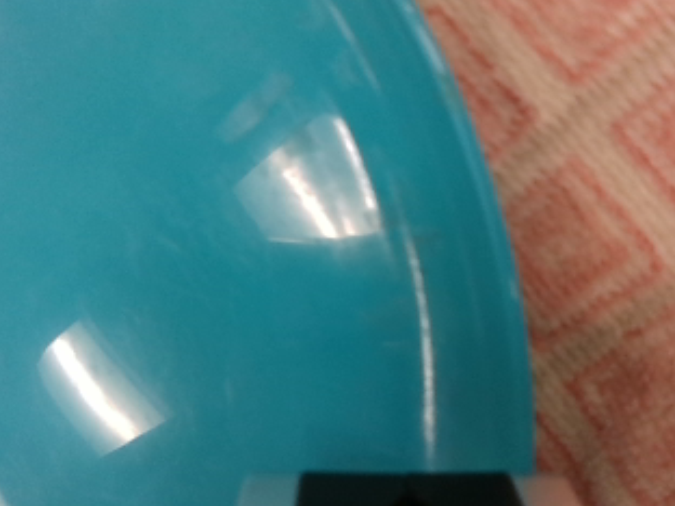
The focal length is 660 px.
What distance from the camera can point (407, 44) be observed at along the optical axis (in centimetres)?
7.2

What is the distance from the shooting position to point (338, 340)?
8.1 centimetres

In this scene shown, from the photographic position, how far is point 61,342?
9.4 centimetres

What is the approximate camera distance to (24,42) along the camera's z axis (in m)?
0.089

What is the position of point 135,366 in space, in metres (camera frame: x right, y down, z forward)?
(-0.027, 0.015, 0.091)

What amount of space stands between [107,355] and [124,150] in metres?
0.028

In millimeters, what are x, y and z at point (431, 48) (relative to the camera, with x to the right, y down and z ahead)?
(10, -22, 71)

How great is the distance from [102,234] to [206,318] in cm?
1.9

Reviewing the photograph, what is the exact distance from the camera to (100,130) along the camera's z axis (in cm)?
8.8

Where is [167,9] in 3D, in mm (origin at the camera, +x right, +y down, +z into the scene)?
(-21, -30, 82)

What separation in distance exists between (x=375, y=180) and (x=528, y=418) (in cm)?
3.2

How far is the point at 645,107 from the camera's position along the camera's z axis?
0.229 ft

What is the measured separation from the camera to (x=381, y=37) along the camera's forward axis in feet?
0.241

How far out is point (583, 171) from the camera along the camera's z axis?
74mm

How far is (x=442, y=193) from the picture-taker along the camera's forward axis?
7.4 centimetres

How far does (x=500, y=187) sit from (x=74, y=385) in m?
0.064
